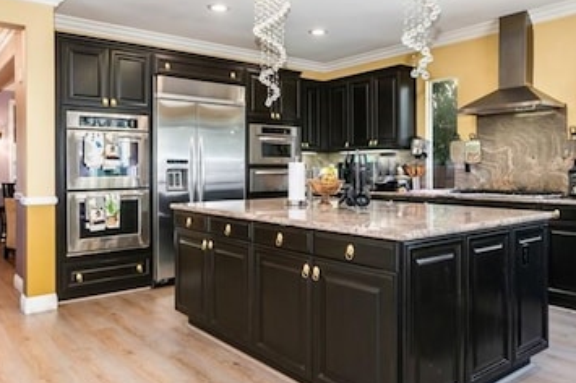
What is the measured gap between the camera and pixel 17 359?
3319 mm

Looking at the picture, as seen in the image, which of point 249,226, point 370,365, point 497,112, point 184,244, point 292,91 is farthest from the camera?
point 292,91

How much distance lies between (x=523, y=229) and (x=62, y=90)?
4.06 meters

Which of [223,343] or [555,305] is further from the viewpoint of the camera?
[555,305]

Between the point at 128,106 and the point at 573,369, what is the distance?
14.3 feet

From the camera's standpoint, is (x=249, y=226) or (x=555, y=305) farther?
(x=555, y=305)

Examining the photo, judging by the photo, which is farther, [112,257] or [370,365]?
[112,257]

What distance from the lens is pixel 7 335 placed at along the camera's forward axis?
12.4ft

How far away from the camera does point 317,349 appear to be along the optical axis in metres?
2.61

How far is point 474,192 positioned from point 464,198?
511 millimetres

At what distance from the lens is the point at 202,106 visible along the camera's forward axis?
5.46 m

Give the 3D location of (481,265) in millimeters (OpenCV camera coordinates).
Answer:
(999, 378, 2515)

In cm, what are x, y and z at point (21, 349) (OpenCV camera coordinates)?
(-177, 105, 350)

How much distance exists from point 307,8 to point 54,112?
8.12ft

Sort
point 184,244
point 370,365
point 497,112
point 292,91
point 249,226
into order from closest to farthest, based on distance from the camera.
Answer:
point 370,365 → point 249,226 → point 184,244 → point 497,112 → point 292,91

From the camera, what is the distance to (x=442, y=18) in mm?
4857

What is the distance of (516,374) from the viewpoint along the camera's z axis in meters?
2.83

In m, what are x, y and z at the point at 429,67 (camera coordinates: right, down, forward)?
(1.68, -1.47, 5.71)

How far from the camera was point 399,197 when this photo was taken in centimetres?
525

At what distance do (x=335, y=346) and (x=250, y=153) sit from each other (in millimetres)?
3698

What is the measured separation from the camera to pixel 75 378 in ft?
9.82

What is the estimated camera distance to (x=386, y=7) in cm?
456

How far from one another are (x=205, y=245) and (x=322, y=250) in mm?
1245
